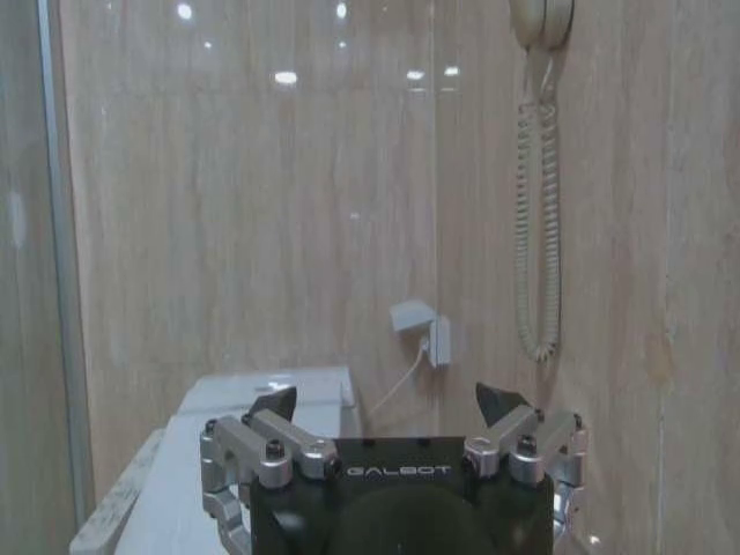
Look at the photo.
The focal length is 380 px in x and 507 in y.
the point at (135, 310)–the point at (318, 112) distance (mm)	601
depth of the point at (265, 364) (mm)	981
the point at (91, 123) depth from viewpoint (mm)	919
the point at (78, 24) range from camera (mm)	909
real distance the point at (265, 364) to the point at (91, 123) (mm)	618
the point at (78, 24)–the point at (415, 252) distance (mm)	932
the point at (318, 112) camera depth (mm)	957
